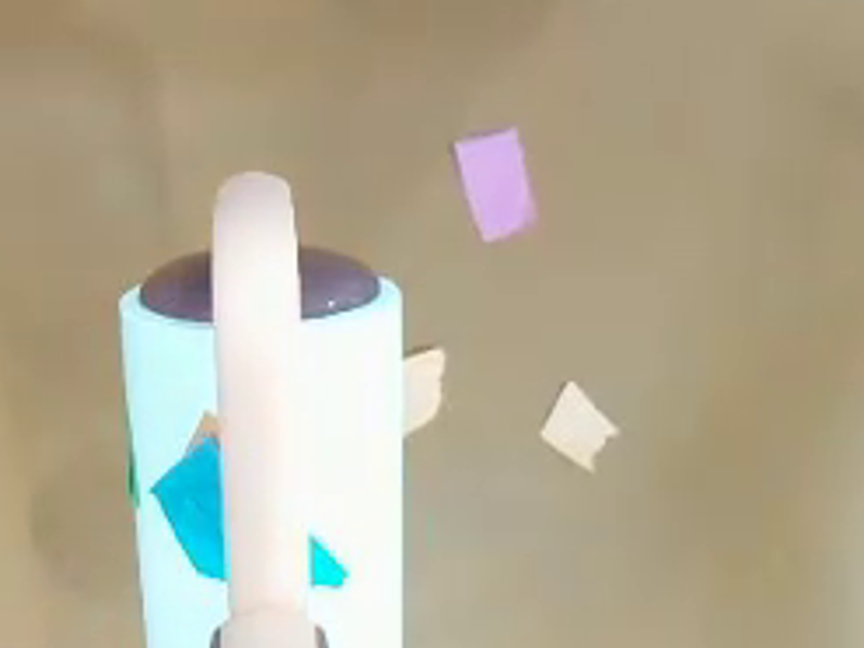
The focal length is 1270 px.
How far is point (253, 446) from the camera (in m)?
0.155
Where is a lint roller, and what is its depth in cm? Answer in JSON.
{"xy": [348, 439], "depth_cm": 18.6}
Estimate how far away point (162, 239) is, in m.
0.301
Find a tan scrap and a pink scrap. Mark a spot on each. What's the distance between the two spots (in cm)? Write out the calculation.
Tan scrap: at (575, 429), depth: about 38.6 cm
Pink scrap: at (494, 180), depth: about 35.5 cm
Offset in the image plane: about 7.7 cm
Depth offset = 38.6 - 35.5 = 3.1 cm
Total distance = sqrt(offset in the image plane^2 + depth offset^2) = sqrt(7.7^2 + 3.1^2) = 8.3 cm
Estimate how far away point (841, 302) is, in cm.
46.0
